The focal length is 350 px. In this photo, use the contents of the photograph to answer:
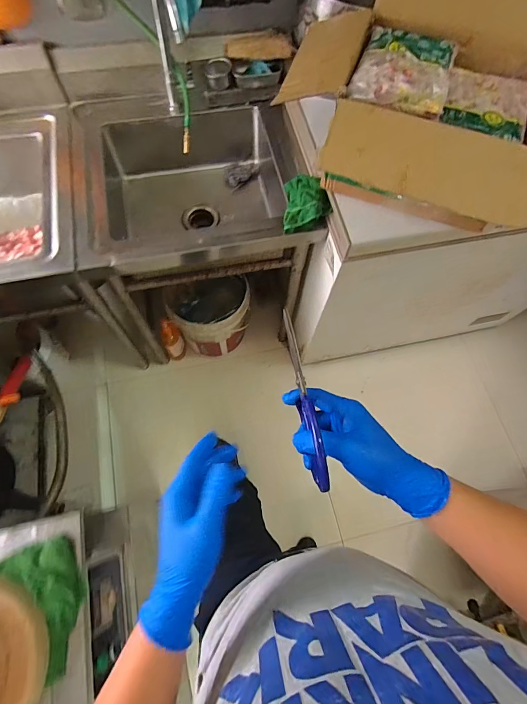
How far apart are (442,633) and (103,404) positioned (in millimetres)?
1553

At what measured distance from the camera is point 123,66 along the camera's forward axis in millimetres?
1025

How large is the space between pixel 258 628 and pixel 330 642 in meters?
0.092

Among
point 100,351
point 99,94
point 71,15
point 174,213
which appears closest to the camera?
point 71,15

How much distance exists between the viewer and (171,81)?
3.218 feet

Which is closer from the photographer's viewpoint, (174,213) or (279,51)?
(279,51)

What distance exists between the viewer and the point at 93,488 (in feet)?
4.746

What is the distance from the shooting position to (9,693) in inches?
19.79

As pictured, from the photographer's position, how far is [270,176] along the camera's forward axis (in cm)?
116.3

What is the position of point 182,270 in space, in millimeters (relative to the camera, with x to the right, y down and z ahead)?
(-244, -243, 1046)

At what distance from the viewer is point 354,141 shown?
2.004 ft

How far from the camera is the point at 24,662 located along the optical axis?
0.518m

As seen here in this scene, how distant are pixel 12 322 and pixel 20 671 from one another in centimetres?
109.9

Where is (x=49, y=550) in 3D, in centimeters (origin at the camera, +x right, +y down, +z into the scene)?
(-35.5, 32.8, 57.9)

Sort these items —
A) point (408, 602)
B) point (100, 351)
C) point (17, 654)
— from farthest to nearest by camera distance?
point (100, 351)
point (17, 654)
point (408, 602)

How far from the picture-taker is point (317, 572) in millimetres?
401

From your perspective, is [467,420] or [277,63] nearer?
[277,63]

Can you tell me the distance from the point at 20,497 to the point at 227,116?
150.0cm

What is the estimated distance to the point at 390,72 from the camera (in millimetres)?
656

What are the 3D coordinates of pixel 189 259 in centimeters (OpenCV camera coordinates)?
(-30.5, -38.5, 144.5)

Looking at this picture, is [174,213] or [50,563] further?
[174,213]

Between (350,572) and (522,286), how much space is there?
1.569m

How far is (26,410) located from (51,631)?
40.97 inches
